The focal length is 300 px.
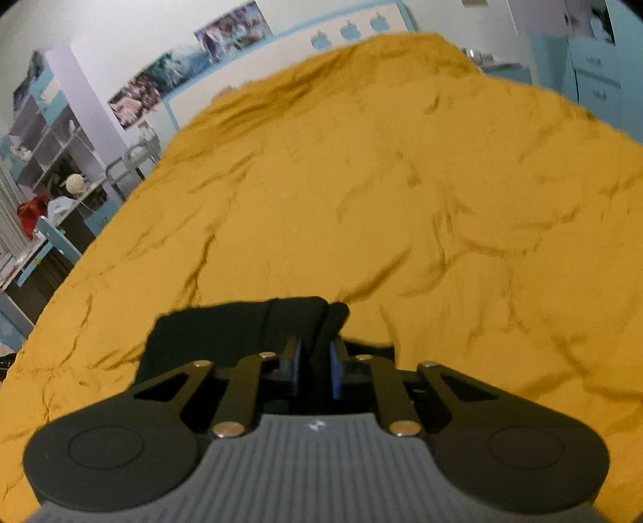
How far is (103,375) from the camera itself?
0.318 m

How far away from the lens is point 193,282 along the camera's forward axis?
0.394 meters

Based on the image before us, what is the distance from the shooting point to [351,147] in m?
0.538

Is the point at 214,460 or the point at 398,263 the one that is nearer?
the point at 214,460

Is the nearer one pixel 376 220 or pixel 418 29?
pixel 376 220

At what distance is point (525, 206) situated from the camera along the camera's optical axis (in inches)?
9.29

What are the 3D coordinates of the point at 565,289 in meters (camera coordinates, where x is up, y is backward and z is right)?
(-0.015, -0.159, 0.172)

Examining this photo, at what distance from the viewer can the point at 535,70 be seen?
1202 millimetres

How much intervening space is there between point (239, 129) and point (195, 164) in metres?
0.258

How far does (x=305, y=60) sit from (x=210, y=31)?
2.262 feet

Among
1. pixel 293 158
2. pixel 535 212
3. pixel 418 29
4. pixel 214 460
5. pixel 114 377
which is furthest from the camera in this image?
pixel 418 29

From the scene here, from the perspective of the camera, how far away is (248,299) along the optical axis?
313 mm

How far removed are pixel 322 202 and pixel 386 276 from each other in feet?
0.627

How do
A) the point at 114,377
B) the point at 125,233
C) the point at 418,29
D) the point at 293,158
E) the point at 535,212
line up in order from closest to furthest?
the point at 535,212 < the point at 114,377 < the point at 293,158 < the point at 125,233 < the point at 418,29

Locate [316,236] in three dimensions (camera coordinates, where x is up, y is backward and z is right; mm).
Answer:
(38, -350, -5)

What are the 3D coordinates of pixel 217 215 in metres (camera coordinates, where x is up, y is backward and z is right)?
(0.106, -0.558, -0.201)

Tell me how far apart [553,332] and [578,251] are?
0.084 m

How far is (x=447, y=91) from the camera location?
2.060 ft

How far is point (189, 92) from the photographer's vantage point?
150.0 cm

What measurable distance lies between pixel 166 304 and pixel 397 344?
32.4cm

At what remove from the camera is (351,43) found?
1283 millimetres

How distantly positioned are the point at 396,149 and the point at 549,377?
41.1 cm

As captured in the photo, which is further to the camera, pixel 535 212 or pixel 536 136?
pixel 536 136
